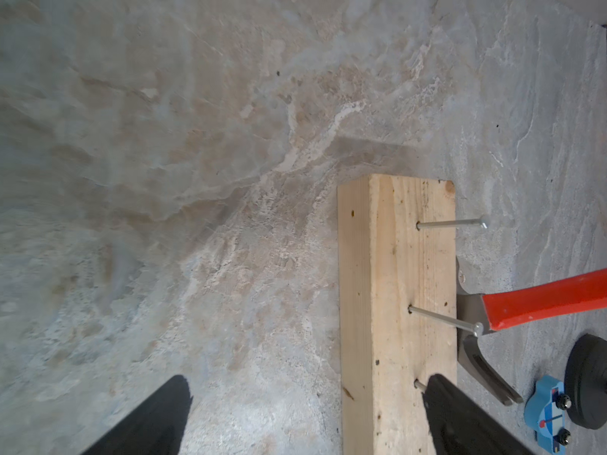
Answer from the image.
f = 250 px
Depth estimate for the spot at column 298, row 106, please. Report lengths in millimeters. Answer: 178
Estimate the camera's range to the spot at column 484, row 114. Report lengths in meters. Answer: 0.257
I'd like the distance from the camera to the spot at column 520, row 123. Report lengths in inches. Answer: 11.0
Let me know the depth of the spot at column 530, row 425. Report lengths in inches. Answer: 10.7
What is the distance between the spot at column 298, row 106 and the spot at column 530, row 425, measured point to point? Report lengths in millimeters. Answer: 399
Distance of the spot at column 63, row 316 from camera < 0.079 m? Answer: No
